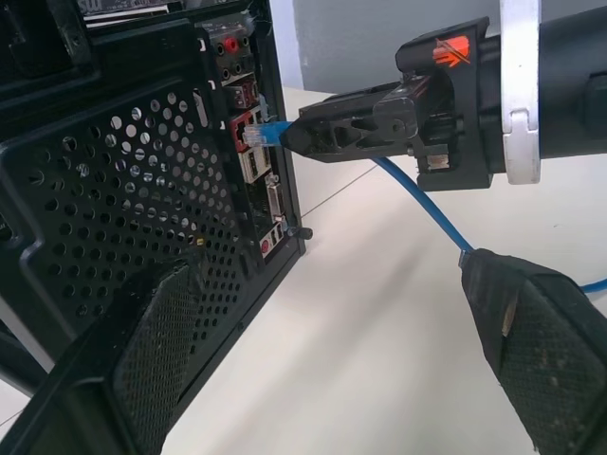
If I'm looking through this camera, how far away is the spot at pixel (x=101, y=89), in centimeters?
14.1 cm.
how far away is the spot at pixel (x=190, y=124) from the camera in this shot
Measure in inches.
7.2 in.
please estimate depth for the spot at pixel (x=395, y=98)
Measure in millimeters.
126 mm.
